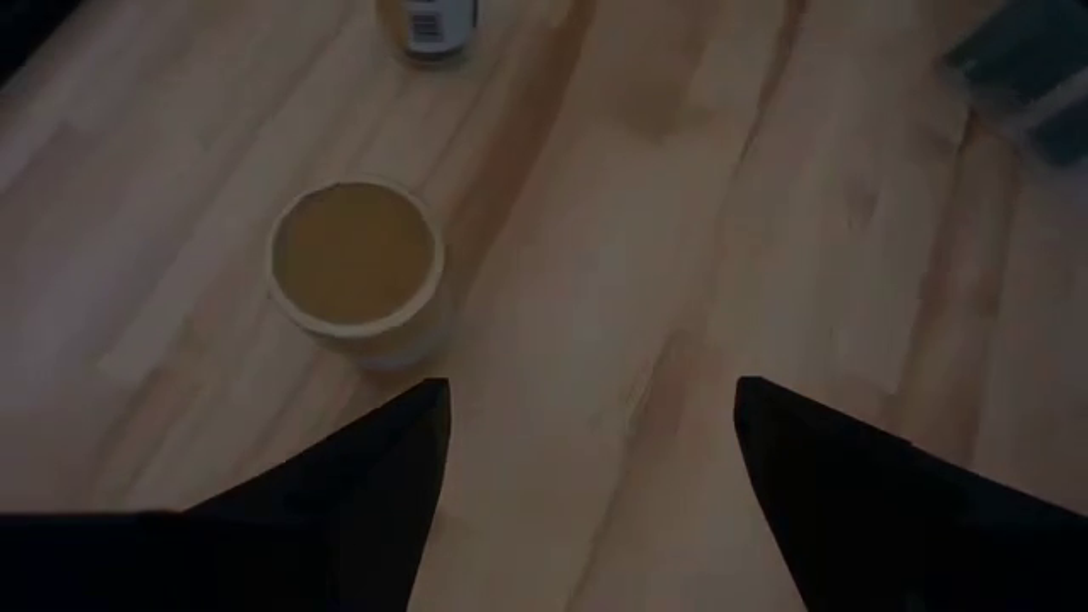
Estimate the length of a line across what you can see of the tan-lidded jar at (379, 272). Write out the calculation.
True size ≈ 5.6 cm
Opposite edges: (273, 298), (445, 257)
Size in pixels = sqrt((445 - 273)^2 + (298 - 257)^2) = 177 px
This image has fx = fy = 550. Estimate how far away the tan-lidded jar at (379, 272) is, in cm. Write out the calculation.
Distance from the camera = focal length * true size / size in pixels = 550 * 5.6 / 177 = 17.4 cm
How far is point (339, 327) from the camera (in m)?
0.174
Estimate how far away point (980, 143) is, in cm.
37.4
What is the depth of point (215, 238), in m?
0.289
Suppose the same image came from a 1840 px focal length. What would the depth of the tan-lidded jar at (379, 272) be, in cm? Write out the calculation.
Distance from the camera = focal length * true size / size in pixels = 1840 * 5.6 / 177 = 58.2 cm
